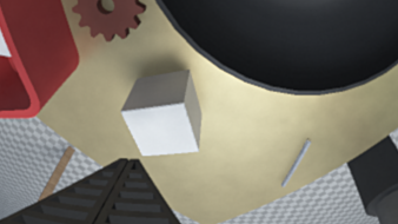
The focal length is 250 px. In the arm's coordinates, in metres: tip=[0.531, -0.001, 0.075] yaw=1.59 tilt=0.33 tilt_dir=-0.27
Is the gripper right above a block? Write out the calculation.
Block: at (164, 113)
Going straight down, the gripper lands at: (147, 119)
Gap right in the picture ≈ 0.012 m
Gap up in the picture ≈ 0.006 m
Picture right, in the arm's axes = (cos(yaw), sin(yaw)) = (cos(1.59), sin(1.59)) = (-0.019, 1.000)
Picture up, in the arm's axes = (-sin(yaw), cos(yaw)) = (-1.000, -0.019)
Move = gap right × picture right + gap up × picture up = 0.012 × (-0.019, 1.000) + 0.006 × (-1.000, -0.019) = (-0.006, 0.012) m
New position = tip + move = (0.531, -0.001) + (-0.006, 0.012) = (0.525, 0.011) m
Distance to move = √((-0.006)² + 0.012²) = 0.013 m
Lined up (within 0.02 m)? 0.013 < 0.02, so yes
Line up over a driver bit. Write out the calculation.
Driver bit: at (297, 162)
Going straight down, the gripper lands at: (147, 119)
Gap right in the picture ≈ 0.136 m
Gap up in the picture ≈ -0.087 m
Picture right, in the arm's axes = (cos(yaw), sin(yaw)) = (cos(1.59), sin(1.59)) = (-0.019, 1.000)
Picture up, in the arm's axes = (-sin(yaw), cos(yaw)) = (-1.000, -0.019)
Move = gap right × picture right + gap up × picture up = 0.136 × (-0.019, 1.000) + (-0.087) × (-1.000, -0.019) = (0.084, 0.138) m
New position = tip + move = (0.531, -0.001) + (0.084, 0.138) = (0.615, 0.137) m
Distance to move = √(0.084² + 0.138²) = 0.162 m
Lined up before the move (within 0.02 m)? 0.162 ≥ 0.02, so no
